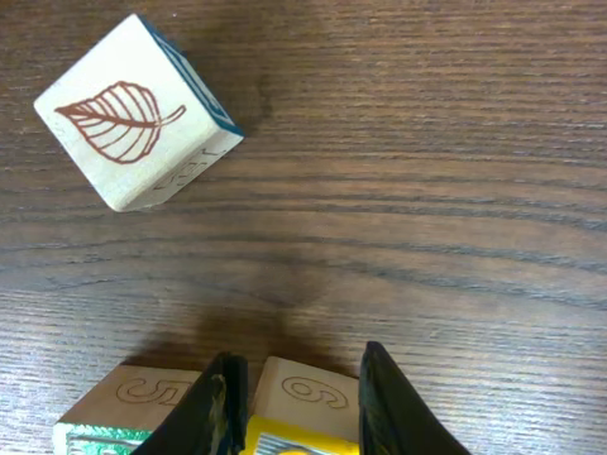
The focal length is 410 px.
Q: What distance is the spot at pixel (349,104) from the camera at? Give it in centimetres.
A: 11.3 cm
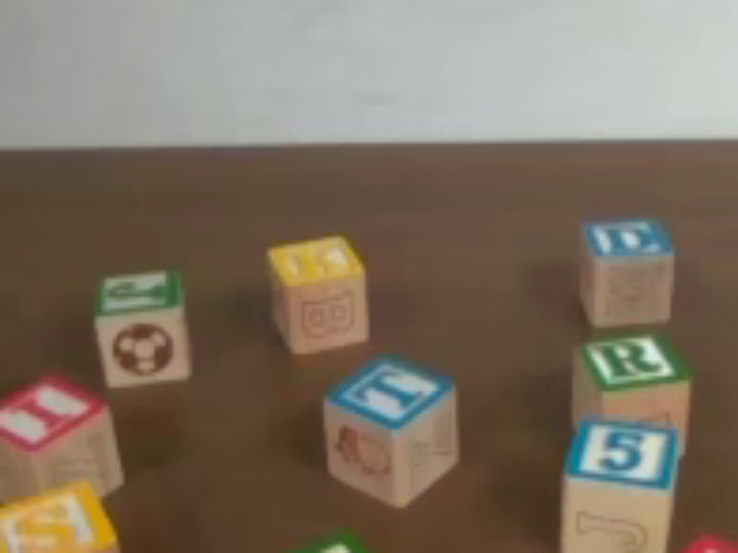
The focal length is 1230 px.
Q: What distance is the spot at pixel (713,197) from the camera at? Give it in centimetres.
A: 55.0 cm
